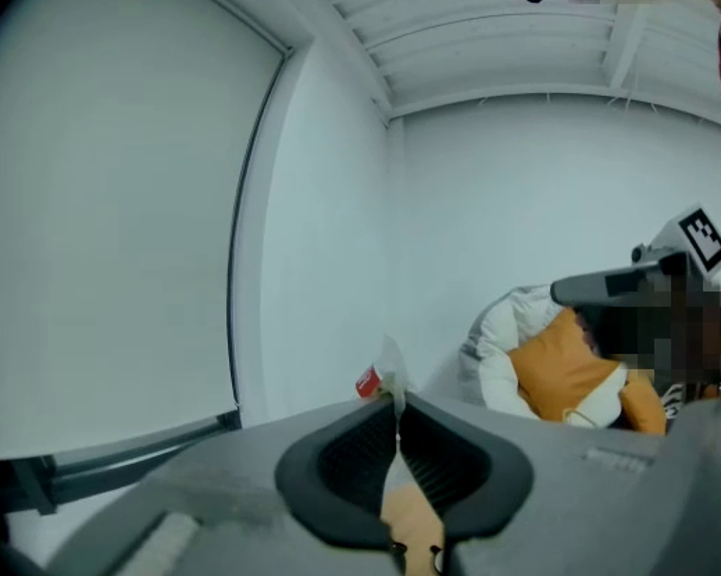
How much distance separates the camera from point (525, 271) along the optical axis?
111.3cm

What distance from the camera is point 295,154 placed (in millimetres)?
807

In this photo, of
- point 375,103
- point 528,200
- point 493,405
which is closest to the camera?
point 493,405

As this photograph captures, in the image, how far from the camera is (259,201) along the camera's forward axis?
763 mm

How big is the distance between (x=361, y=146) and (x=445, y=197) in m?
0.698

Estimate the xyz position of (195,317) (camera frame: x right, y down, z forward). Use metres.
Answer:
(-0.610, 0.107, 0.682)

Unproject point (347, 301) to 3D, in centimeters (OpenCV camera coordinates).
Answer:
(-6.8, 7.5, 112.9)

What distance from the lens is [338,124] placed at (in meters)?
1.036

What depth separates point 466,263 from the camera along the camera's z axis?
1307 millimetres

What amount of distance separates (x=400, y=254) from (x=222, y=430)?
60.03 inches

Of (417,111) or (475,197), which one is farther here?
(417,111)

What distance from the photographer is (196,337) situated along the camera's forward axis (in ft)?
2.233

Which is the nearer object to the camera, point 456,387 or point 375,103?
point 456,387

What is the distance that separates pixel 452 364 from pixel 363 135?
1.710 meters

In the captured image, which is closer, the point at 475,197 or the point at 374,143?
the point at 475,197

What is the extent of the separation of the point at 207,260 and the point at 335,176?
72.8 cm

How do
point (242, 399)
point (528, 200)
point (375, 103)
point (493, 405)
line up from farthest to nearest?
point (375, 103), point (528, 200), point (242, 399), point (493, 405)

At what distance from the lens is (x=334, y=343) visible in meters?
1.026

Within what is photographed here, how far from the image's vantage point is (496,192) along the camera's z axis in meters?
1.209

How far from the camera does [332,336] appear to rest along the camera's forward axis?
102.2cm

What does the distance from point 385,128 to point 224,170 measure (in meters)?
1.462

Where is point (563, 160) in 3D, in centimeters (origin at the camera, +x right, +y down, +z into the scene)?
(142.1, -93.1, 94.5)

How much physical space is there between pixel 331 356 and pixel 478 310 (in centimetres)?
97.4
